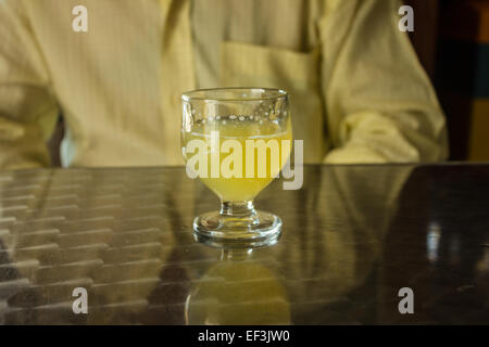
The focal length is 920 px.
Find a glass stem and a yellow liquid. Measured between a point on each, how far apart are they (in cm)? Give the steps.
Glass stem: pixel (238, 209), depth ≈ 61.1 cm
Yellow liquid: pixel (260, 162), depth ≈ 58.6 cm
Offset in the image plane ≈ 3.4 cm
Depth offset = 61.1 - 58.6 = 2.5 cm
Distance = √(offset in the image plane² + depth offset²) = √(3.4² + 2.5²) = 4.2 cm
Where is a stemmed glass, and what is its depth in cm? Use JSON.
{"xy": [236, 157], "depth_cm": 58.4}
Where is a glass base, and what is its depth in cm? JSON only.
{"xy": [237, 229], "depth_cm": 58.7}
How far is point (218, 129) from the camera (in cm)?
58.3
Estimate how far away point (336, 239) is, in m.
0.58
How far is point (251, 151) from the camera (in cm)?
58.5
